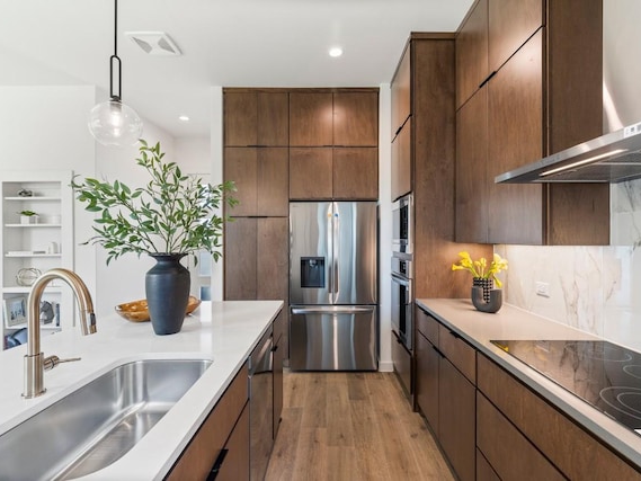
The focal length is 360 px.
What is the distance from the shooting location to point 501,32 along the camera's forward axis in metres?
1.97

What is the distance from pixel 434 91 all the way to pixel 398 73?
72 cm

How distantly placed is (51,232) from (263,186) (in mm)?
2445

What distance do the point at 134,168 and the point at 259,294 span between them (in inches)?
99.9

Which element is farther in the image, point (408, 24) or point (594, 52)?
point (408, 24)

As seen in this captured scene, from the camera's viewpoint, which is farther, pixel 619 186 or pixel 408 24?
pixel 408 24

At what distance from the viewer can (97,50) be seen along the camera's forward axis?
3154 mm

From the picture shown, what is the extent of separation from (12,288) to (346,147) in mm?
3807

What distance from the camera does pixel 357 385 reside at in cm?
340

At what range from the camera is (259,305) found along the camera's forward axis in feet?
7.79

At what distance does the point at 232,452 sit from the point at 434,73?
2.78m

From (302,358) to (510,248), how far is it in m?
2.27

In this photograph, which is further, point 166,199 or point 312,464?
point 312,464

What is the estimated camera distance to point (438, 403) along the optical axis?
2.24m

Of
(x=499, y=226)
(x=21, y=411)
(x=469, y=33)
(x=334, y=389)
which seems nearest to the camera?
(x=21, y=411)

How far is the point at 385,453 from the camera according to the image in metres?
2.31

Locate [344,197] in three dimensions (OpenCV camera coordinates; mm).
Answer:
(251, -449, 3789)

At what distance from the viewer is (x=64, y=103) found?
3.90 metres

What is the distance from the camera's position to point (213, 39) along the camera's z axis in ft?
9.70

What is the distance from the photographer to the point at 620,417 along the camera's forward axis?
919mm

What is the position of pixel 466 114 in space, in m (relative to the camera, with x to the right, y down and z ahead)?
(1.02, -0.87, 2.49)

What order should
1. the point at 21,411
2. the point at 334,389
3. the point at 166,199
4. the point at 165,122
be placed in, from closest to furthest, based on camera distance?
the point at 21,411, the point at 166,199, the point at 334,389, the point at 165,122

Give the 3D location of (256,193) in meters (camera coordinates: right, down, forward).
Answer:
(-0.68, -0.50, 3.85)
